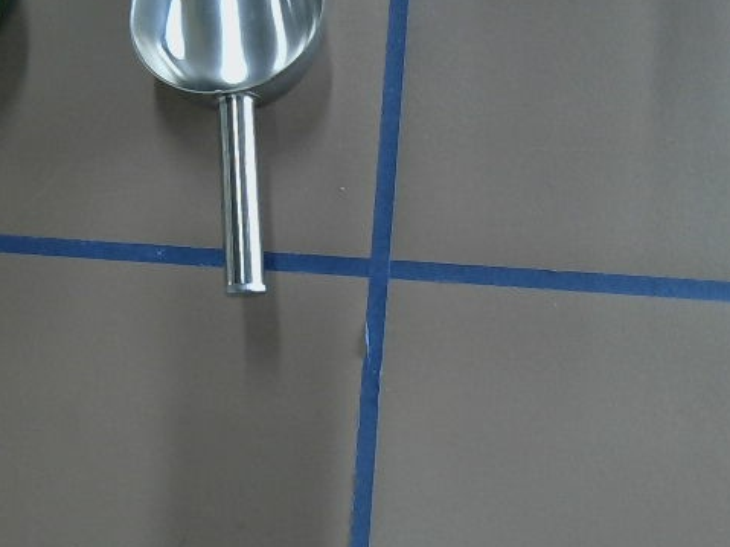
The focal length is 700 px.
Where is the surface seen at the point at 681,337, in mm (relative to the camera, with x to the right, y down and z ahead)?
(157, 32, 357)

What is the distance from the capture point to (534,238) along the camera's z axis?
0.364 metres

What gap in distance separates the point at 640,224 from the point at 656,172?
2.8 centimetres

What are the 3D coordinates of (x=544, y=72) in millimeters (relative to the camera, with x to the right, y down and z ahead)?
(93, -104, 367)

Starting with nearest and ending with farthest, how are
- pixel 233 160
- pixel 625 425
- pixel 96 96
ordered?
1. pixel 233 160
2. pixel 625 425
3. pixel 96 96

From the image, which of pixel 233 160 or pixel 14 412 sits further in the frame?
pixel 14 412

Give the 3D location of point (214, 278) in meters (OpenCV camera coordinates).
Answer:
(-0.081, 0.002, 0.374)

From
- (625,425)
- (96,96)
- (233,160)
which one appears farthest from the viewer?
(96,96)

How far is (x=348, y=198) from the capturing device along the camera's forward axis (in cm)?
37.0

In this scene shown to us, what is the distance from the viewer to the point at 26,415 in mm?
377

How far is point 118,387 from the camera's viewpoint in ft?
1.227

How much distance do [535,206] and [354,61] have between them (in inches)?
4.81

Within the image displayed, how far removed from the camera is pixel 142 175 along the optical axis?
37.8 cm

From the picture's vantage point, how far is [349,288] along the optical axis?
0.369 m

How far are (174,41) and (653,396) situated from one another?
299 millimetres

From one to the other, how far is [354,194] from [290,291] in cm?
6.2

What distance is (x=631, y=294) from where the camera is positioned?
36.0cm

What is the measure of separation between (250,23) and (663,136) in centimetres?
21.7

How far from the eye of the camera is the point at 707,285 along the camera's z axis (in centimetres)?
35.8

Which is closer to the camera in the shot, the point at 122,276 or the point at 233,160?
the point at 233,160

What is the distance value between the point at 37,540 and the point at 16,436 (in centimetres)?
5.6

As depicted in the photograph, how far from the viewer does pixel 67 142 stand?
381mm
